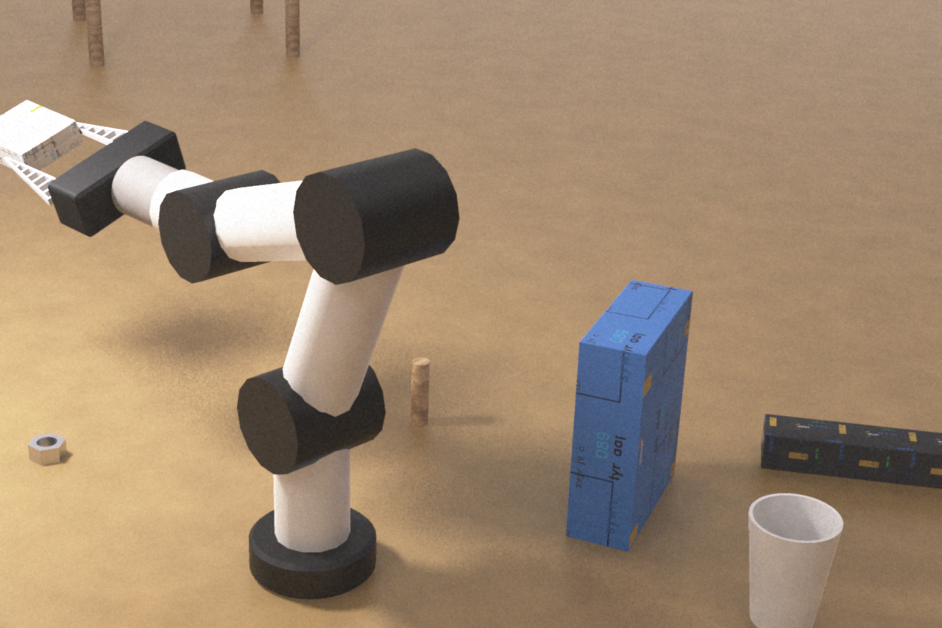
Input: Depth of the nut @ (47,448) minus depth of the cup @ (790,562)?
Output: ~0.26 metres
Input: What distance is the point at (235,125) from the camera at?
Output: ~2.55 metres
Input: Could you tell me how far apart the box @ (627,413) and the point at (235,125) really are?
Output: ~1.39 metres
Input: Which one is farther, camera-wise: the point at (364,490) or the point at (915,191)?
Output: the point at (915,191)
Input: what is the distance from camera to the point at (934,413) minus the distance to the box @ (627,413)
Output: ~0.33 metres
